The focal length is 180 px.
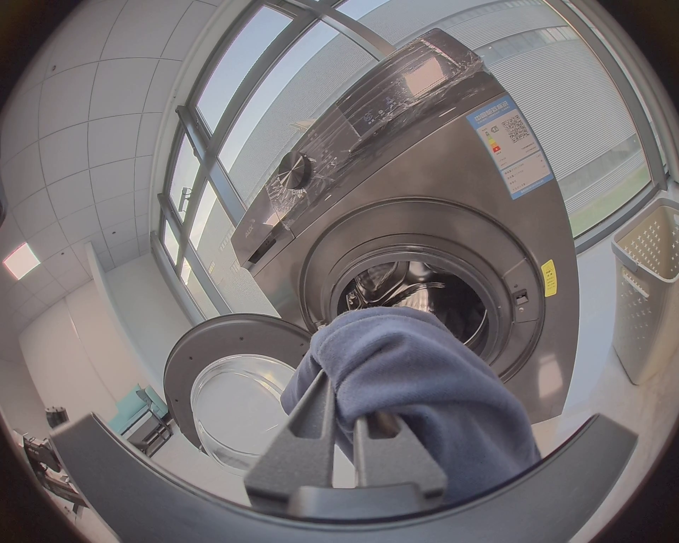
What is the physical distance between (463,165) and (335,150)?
0.163 m

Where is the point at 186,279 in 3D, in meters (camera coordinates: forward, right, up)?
(2.794, -2.839, -0.160)

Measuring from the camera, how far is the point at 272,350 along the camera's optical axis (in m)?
0.359

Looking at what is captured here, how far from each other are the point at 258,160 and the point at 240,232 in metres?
1.147

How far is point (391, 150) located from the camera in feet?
0.644

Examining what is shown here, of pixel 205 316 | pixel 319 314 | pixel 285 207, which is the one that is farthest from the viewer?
pixel 205 316

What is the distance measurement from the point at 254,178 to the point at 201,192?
2.811 ft

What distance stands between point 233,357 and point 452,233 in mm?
453

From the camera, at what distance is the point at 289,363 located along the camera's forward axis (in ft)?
1.202

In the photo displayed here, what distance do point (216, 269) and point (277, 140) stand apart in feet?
5.761

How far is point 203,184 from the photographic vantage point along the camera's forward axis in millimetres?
1508

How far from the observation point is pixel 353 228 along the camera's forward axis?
0.276 metres

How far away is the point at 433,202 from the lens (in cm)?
20.6

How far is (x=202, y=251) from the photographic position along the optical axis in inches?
83.22

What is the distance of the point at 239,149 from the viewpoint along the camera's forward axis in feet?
3.997

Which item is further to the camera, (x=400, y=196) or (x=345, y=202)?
(x=345, y=202)

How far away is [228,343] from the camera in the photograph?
332 mm

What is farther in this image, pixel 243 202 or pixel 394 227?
pixel 243 202

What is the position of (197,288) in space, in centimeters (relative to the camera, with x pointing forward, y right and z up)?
(258.1, -236.4, -29.1)

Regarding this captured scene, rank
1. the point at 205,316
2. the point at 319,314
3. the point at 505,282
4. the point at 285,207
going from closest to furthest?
the point at 505,282 → the point at 285,207 → the point at 319,314 → the point at 205,316

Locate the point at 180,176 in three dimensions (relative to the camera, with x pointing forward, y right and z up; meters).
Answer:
(1.706, -2.018, 1.192)

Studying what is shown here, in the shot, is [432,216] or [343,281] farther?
[343,281]
